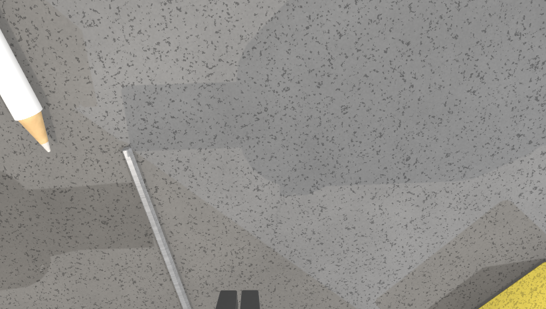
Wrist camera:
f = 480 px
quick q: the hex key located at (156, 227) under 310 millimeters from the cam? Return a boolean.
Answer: True
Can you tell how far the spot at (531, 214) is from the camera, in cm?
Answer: Approx. 18 centimeters
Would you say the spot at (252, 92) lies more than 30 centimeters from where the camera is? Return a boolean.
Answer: False
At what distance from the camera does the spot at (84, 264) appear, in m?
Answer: Approx. 0.18 meters
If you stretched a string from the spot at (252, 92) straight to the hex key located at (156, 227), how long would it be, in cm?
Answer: Approx. 6 centimeters
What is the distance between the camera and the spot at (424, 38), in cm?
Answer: Approx. 15 centimeters
